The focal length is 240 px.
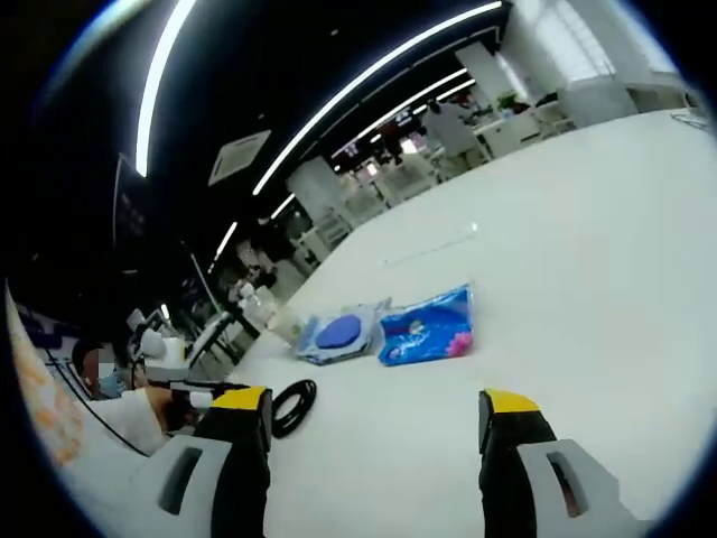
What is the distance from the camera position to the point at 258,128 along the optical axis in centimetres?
262.6

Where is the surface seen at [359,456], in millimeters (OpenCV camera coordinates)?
(-11, 180, 191)

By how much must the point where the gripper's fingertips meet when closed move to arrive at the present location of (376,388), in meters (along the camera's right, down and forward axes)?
(-0.003, 0.076, 0.136)

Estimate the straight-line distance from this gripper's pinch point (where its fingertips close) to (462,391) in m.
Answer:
0.11

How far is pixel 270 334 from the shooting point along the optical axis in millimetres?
713

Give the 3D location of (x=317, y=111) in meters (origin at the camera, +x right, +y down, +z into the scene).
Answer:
(-0.895, -2.863, 3.246)

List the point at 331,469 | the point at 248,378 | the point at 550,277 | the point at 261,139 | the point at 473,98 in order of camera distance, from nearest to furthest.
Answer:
the point at 331,469 < the point at 550,277 < the point at 248,378 < the point at 261,139 < the point at 473,98

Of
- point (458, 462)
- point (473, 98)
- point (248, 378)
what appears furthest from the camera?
point (473, 98)

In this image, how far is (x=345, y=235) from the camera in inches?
160.69

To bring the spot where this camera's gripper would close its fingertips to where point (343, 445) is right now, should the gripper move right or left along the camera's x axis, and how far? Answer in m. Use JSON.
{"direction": "left", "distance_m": 0.041}

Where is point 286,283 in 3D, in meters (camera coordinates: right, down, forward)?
(-1.685, 0.084, 4.568)

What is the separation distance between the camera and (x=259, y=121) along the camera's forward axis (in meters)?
2.51

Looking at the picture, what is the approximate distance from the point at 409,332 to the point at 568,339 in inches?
7.66

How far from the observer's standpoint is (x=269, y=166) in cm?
399.5

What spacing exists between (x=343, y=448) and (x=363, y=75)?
4.33 meters

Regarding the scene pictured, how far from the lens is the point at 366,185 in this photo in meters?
3.14

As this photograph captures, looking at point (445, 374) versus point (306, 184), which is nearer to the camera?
point (445, 374)

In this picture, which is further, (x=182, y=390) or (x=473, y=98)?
(x=473, y=98)

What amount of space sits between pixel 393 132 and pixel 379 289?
3.23 m

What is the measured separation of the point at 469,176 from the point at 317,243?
3.76 m

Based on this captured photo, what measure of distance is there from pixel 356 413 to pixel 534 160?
767 millimetres

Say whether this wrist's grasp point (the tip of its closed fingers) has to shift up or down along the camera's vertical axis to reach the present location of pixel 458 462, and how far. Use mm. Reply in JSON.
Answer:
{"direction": "down", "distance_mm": 88}

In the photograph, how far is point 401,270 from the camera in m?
0.49

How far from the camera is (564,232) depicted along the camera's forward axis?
0.818ft

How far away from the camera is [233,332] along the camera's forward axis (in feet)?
5.79

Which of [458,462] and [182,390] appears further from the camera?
[182,390]

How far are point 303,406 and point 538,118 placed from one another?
3.66 m
